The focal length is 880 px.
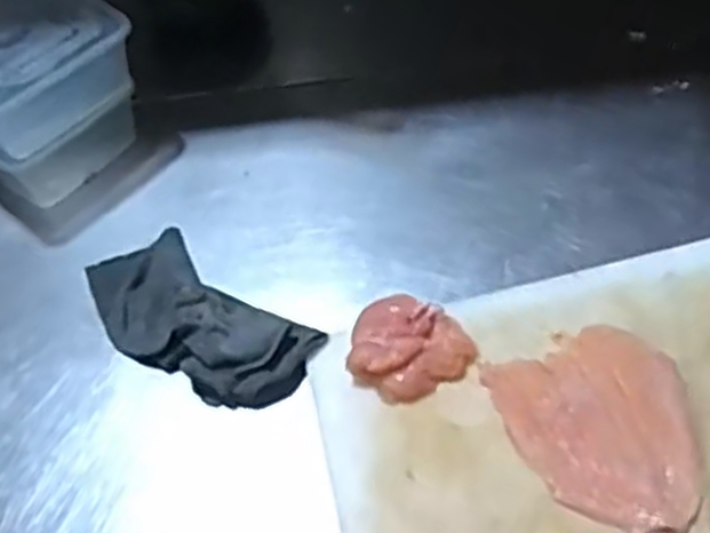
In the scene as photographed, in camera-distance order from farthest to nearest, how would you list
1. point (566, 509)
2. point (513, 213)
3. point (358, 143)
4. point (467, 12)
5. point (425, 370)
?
point (467, 12), point (358, 143), point (513, 213), point (425, 370), point (566, 509)

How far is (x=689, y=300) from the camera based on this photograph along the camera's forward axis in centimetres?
72.0

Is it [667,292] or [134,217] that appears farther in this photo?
[134,217]

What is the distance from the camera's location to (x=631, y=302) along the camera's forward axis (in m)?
0.734

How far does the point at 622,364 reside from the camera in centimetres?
69.6

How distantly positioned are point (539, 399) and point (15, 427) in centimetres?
43.8

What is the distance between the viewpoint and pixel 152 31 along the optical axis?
1.039 meters

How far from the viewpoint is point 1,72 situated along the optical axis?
83.5 cm

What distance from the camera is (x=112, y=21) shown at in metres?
0.865

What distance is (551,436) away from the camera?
679mm

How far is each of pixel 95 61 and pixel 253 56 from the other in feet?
0.886

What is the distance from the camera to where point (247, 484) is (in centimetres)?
70.9

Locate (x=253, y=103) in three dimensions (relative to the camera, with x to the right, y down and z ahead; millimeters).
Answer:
(-124, -202, 1088)

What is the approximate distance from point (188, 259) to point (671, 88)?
52.6 cm

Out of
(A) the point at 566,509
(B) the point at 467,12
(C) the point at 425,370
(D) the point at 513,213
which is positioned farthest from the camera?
(B) the point at 467,12

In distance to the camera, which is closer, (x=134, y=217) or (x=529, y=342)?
(x=529, y=342)

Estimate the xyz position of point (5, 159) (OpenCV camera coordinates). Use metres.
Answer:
(-0.332, -0.103, 0.855)

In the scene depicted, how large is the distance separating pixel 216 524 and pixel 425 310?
0.776ft

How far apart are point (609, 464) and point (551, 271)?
0.654 ft

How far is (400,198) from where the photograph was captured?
0.863m

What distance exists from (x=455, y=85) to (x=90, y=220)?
1.658 ft

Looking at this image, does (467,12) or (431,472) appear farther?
(467,12)

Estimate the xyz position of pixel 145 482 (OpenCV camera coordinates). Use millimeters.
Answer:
(-165, 170, 723)
